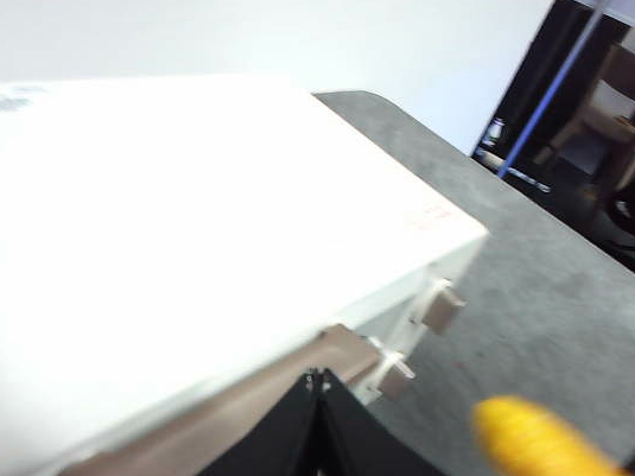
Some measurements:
Q1. Tell me the sideways offset of the corn at pixel (551,443) relative to the end effector. Round it. Tell me briefly.
A1. Estimate: 10 cm right.

Q2. quick one: wrist camera frame, up or down for the fingers to point at the corn at pixel (551,443)
Tell me briefly.
A2. Down in the wrist-cam view.

Q3. What forward advance puts the fingertips level with the corn at pixel (551,443)? Round it. Tell me briefly.
A3. Still 9 cm.

